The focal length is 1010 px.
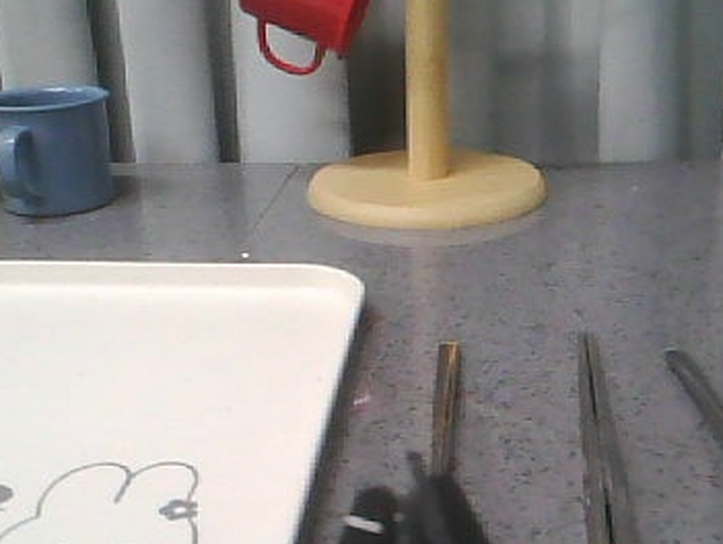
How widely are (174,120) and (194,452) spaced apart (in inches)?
16.90

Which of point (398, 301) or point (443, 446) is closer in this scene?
point (443, 446)

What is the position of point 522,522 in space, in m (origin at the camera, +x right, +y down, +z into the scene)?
(0.048, 0.075, 0.302)

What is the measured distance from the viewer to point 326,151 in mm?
727

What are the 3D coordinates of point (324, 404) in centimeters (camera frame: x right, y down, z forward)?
(-1.3, 4.6, 34.8)

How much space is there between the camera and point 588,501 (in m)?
0.309

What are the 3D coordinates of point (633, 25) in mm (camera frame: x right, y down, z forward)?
(181, -163, 672)

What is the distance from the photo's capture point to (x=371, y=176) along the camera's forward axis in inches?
25.53

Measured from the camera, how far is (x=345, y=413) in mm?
370

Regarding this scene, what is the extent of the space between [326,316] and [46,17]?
0.383 m

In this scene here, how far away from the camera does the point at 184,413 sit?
1.215 ft

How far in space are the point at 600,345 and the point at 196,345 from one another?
6.64 inches

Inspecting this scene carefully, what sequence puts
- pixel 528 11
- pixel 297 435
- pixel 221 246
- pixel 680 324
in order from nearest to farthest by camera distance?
pixel 297 435 < pixel 680 324 < pixel 221 246 < pixel 528 11

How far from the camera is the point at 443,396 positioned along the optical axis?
1.237 feet

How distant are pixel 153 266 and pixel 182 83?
0.271 m

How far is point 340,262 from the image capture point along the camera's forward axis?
1.728 feet

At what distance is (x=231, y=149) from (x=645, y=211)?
1.027 feet

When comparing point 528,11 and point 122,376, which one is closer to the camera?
point 122,376

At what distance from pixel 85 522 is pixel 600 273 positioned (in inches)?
11.41

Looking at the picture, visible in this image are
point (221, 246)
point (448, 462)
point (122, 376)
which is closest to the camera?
point (448, 462)

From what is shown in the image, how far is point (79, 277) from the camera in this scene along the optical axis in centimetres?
49.1

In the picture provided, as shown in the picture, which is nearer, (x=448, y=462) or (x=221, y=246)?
(x=448, y=462)

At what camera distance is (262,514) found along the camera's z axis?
307mm
